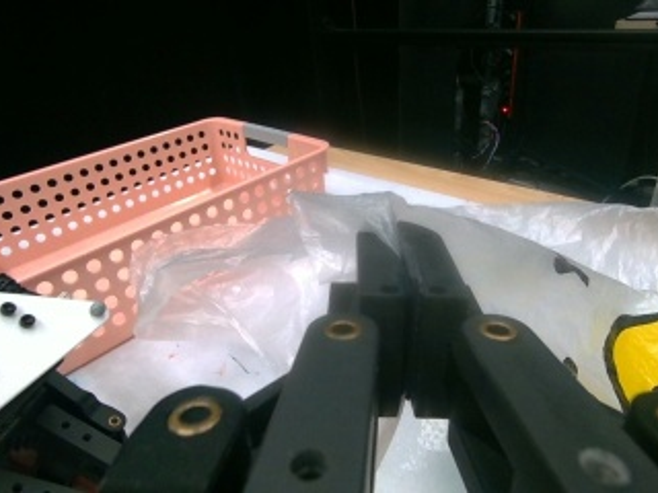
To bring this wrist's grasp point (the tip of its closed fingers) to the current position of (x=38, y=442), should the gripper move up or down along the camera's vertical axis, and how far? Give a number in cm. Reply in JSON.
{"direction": "down", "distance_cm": 7.0}

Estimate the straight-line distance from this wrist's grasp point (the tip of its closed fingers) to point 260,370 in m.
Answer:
0.203

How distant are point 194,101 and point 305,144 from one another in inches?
37.27

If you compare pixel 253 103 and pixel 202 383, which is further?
pixel 253 103

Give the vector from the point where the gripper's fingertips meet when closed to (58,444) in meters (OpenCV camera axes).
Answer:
(-0.126, 0.072, 0.076)

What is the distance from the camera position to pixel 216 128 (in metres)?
0.536

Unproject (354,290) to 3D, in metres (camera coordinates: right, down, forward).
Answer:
(0.005, 0.009, 0.087)

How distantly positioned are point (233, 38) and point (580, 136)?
1268 millimetres

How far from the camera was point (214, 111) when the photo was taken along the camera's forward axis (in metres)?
1.314

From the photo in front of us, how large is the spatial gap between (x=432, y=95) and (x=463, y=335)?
5.175 ft

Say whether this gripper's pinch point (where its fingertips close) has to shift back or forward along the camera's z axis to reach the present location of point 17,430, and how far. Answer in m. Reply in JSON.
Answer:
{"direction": "forward", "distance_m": 0.065}

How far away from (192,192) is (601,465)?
1.778 ft

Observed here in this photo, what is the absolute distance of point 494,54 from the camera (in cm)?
181.1

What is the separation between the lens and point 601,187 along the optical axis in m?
1.588

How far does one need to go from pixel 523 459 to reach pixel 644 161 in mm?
1729

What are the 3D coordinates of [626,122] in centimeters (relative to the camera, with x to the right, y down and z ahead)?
(99.8, -41.8, 142.8)

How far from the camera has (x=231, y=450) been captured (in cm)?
5.3

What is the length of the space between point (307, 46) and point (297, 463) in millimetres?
1511

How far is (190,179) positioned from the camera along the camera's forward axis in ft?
1.767

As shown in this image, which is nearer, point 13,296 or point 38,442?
point 13,296

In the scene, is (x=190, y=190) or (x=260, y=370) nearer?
(x=260, y=370)

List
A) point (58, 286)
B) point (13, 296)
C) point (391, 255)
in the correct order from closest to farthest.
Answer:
point (391, 255), point (13, 296), point (58, 286)

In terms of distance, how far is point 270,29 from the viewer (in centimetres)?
136.8

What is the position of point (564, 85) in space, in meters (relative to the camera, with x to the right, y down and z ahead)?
(0.881, -0.604, 1.609)

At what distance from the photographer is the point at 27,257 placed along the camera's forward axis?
445 mm

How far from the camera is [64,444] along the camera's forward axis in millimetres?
188

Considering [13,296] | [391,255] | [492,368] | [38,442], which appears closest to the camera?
[492,368]
